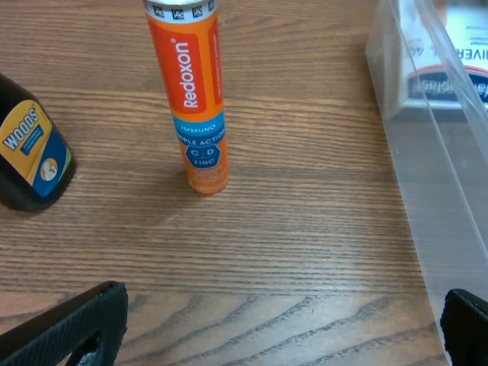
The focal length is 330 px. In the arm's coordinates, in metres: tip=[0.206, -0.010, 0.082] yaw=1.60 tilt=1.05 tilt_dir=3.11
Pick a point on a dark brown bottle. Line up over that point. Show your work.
Dark brown bottle: at (8, 142)
Spot straight below the gripper: (264, 346)
Gap right in the image ≈ -0.135 m
Gap up in the image ≈ 0.083 m
Image right, in the arm's axes = (cos(yaw), sin(yaw)) = (cos(1.60), sin(1.60)) = (-0.029, 1.000)
Image up, in the arm's axes = (-sin(yaw), cos(yaw)) = (-1.000, -0.029)
Move = gap right × image right + gap up × image up = -0.135 × (-0.029, 1.000) + 0.083 × (-1.000, -0.029) = (-0.079, -0.137) m
Target = tip + move = (0.206, -0.010) + (-0.079, -0.137) = (0.127, -0.147) m
Distance to move = √((-0.079)² + (-0.137)²) = 0.158 m
Lined up before the move (within 0.02 m)? 0.158 ≥ 0.02, so no
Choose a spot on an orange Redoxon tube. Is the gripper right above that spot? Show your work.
Orange Redoxon tube: at (191, 92)
Spot straight below the gripper: (264, 346)
Gap right in the image ≈ -0.041 m
Gap up in the image ≈ 0.092 m
Image right, in the arm's axes = (cos(yaw), sin(yaw)) = (cos(1.60), sin(1.60)) = (-0.029, 1.000)
Image up, in the arm's axes = (-sin(yaw), cos(yaw)) = (-1.000, -0.029)
Move = gap right × image right + gap up × image up = -0.041 × (-0.029, 1.000) + 0.092 × (-1.000, -0.029) = (-0.091, -0.044) m
Target = tip + move = (0.206, -0.010) + (-0.091, -0.044) = (0.115, -0.054) m
Distance to move = √((-0.091)² + (-0.044)²) = 0.101 m
Lined up (within 0.02 m)? 0.101 ≥ 0.02, so no
